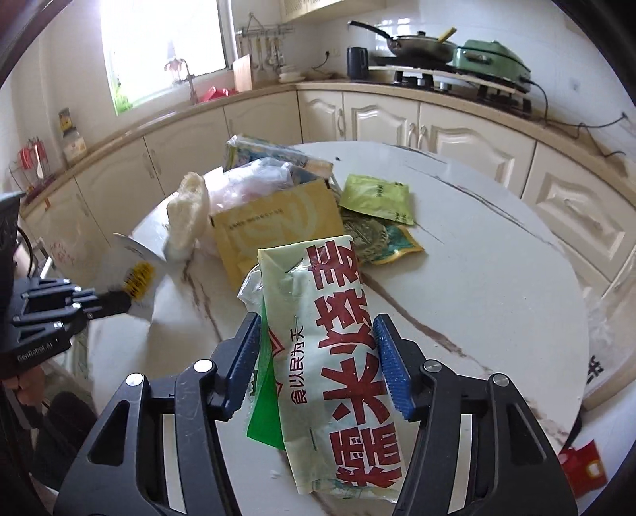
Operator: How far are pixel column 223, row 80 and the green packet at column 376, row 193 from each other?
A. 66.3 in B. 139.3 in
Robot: A.
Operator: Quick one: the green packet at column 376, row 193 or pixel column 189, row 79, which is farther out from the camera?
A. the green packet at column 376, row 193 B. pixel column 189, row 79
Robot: B.
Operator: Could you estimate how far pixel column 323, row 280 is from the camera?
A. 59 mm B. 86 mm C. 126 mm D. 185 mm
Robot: C.
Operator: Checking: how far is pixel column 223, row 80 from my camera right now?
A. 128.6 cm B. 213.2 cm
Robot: A.
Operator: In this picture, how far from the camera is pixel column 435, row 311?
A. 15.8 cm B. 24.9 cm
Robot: A.
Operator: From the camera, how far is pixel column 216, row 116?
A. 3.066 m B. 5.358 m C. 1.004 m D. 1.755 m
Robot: C.
